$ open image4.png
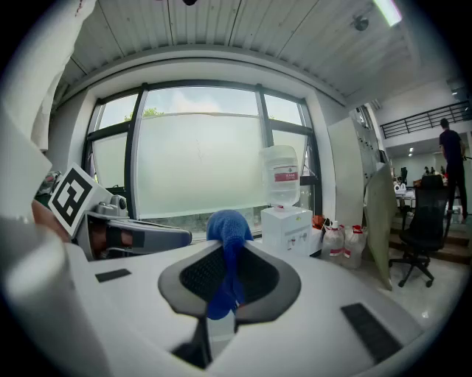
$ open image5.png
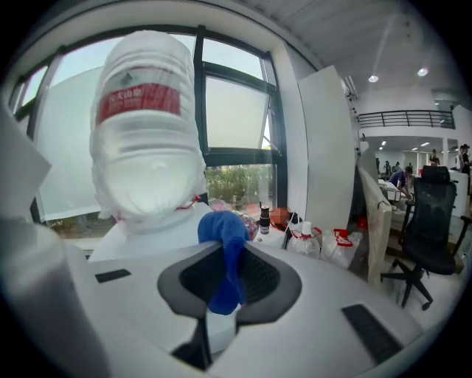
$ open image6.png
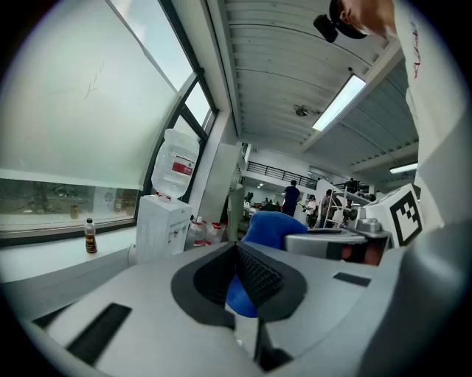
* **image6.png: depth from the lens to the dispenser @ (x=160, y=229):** 0.59 meters
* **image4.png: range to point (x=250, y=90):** 1.42 meters
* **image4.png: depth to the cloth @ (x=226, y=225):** 0.10 meters
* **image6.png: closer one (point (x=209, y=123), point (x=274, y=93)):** Point (x=274, y=93)
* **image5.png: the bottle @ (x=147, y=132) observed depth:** 0.14 meters
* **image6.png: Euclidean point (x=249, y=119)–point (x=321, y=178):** 4.47 meters
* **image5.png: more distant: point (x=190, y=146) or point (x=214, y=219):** Point (x=190, y=146)
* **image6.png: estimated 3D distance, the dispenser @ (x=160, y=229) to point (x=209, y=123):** 2.13 meters
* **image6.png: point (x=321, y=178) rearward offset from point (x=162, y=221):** 3.99 meters
